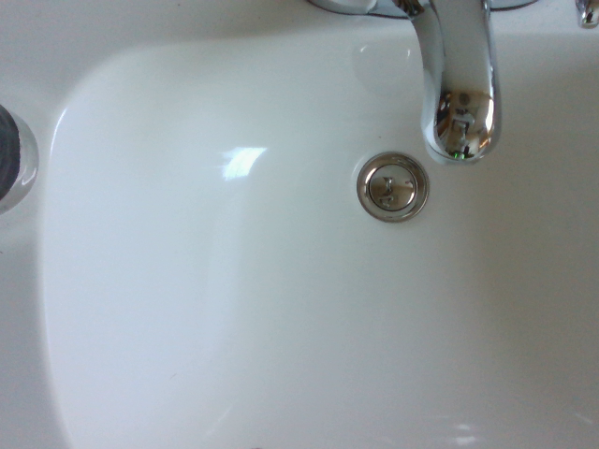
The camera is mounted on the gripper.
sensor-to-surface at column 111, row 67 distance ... 0.329m
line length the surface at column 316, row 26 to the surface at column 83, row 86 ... 0.138m
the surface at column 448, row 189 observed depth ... 0.353m
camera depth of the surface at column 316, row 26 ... 0.331m
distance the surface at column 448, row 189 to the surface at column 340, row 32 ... 0.116m
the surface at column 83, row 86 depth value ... 0.328m
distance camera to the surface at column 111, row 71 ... 0.329m
